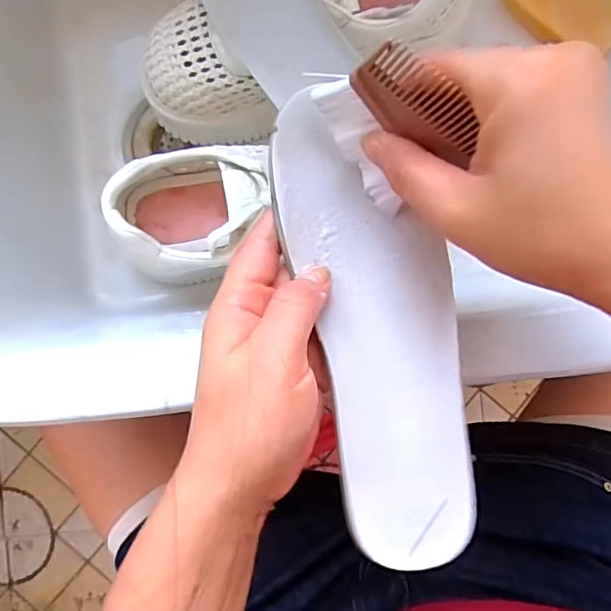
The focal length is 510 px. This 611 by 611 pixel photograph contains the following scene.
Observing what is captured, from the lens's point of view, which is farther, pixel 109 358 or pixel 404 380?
pixel 109 358

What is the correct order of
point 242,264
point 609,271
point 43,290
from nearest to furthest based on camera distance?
point 609,271 → point 242,264 → point 43,290

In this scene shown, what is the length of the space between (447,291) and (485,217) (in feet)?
0.238

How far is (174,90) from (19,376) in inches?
8.73

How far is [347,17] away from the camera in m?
0.326

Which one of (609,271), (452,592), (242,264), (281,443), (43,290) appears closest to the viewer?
(609,271)

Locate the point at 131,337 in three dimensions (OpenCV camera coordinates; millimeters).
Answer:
(-134, 25, 397)

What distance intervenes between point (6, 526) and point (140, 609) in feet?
3.119

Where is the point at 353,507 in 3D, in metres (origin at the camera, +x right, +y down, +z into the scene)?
(0.022, 0.094, 0.238)

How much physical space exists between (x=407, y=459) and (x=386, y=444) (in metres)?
0.012

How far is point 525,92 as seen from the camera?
0.159m

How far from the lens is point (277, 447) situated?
20.1 cm

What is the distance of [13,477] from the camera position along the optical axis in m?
0.966

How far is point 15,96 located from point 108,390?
22.5 cm

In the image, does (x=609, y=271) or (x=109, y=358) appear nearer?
(x=609, y=271)

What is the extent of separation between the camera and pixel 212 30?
0.361 m

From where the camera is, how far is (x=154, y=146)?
45.7 centimetres

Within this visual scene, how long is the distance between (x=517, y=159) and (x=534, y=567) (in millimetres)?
335

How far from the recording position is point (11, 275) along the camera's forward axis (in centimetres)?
35.2

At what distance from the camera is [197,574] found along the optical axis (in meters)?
0.201

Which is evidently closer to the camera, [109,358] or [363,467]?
[363,467]

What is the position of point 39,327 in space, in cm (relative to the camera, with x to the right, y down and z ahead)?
(-18.4, 1.5, 35.5)

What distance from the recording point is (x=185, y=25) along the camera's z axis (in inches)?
14.31
